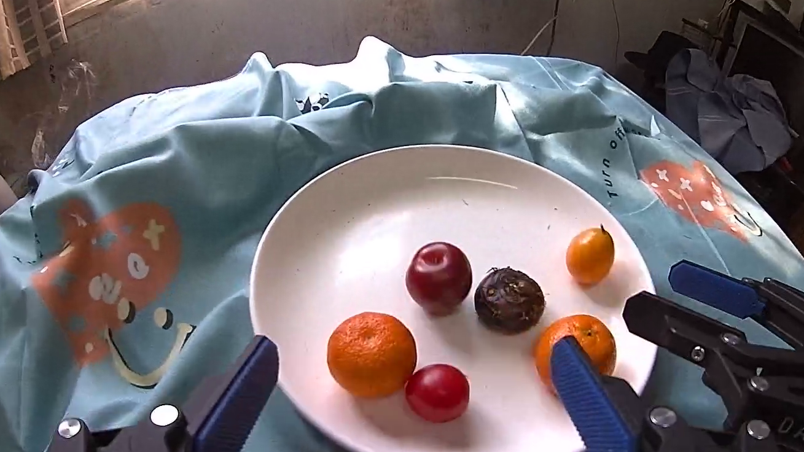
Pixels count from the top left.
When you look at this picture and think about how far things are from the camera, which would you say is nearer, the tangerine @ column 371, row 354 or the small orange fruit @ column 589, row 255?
The tangerine.
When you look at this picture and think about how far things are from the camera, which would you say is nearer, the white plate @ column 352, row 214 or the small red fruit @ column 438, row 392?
The small red fruit.
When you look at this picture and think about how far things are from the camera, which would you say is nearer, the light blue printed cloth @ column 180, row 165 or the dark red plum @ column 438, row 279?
The dark red plum.
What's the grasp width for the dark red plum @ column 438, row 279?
Roughly 3.8 centimeters.
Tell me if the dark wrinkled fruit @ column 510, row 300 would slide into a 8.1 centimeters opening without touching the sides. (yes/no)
Yes.
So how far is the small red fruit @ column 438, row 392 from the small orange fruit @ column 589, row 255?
Roughly 13.6 centimeters.
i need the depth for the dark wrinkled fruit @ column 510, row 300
Roughly 21.1 centimeters.
